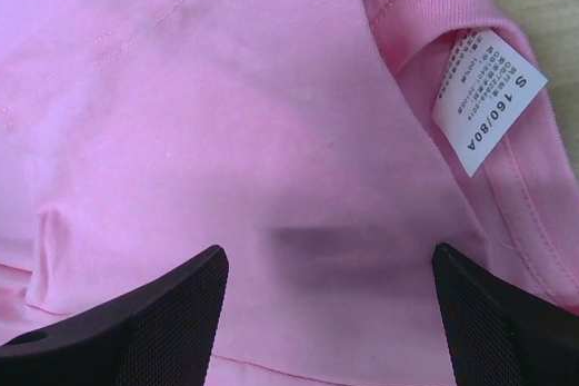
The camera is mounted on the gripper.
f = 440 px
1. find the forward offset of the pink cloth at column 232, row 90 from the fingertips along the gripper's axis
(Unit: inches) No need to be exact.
It's 2in.
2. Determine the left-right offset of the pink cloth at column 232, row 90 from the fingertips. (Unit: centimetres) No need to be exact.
Maybe 3cm to the left.
